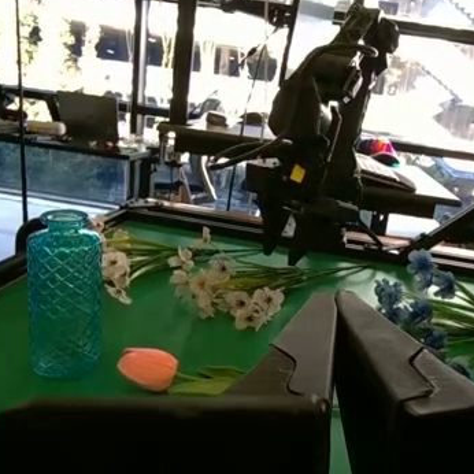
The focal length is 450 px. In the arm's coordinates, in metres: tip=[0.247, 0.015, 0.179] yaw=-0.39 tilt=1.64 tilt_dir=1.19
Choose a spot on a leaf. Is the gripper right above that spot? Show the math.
Leaf: at (215, 371)
Where the gripper would land: below the picture
Gap right in the picture ~ -0.055 m
Gap up in the picture ~ 0.250 m
Picture right, in the arm's axes = (cos(yaw), sin(yaw)) = (cos(-0.39), sin(-0.39)) = (0.925, -0.380)
Picture up, in the arm's axes = (-sin(yaw), cos(yaw)) = (0.380, 0.925)
Move = gap right * picture right + gap up * picture up = -0.055 * (0.925, -0.380) + 0.250 * (0.380, 0.925) = (0.044, 0.252) m
New position = tip + move = (0.247, 0.015) + (0.044, 0.252) = (0.291, 0.267) m
Length of the move = sqrt(0.044**2 + 0.252**2) = 0.256 m
Lined up (within 0.02 m)? 0.256 >= 0.02, so no
